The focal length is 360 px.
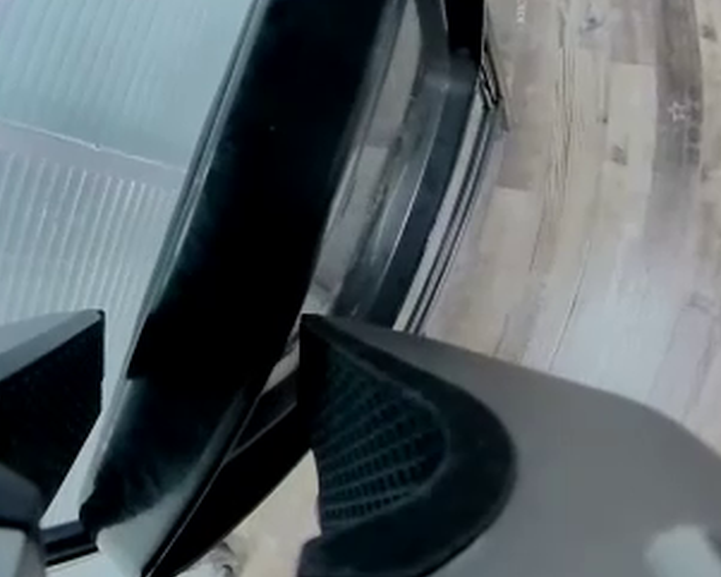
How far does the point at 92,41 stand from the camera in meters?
0.298

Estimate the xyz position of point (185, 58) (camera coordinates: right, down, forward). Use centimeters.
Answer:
(-26.5, -36.7, 45.2)

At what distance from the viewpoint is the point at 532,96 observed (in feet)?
2.079

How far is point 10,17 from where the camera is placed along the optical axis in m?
0.188

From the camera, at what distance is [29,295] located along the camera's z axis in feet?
1.214

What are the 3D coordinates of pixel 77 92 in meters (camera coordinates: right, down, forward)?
(-0.359, -0.239, 0.317)

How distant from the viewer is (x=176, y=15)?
39.5cm

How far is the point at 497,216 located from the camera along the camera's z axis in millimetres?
686

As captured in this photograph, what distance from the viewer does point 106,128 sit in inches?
15.05

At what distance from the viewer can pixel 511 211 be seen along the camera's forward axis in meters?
0.673

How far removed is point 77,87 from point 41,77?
0.055 meters

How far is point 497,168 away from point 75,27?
73.8 centimetres

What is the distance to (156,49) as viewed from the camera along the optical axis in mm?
394

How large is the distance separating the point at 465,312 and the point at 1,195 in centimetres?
76.2

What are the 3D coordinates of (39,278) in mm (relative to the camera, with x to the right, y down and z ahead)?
(-422, 25, 374)
